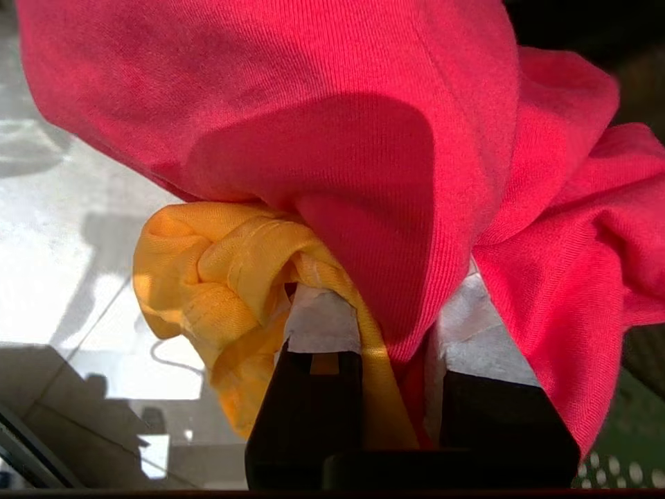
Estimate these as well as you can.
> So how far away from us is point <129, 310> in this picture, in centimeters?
~64.3 centimeters
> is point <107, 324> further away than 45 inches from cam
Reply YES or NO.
NO
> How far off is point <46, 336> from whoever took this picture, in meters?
~0.611 meters
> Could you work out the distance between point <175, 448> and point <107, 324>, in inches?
~7.9 inches
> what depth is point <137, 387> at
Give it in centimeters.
~63.0 centimeters
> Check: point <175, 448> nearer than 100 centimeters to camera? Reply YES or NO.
YES
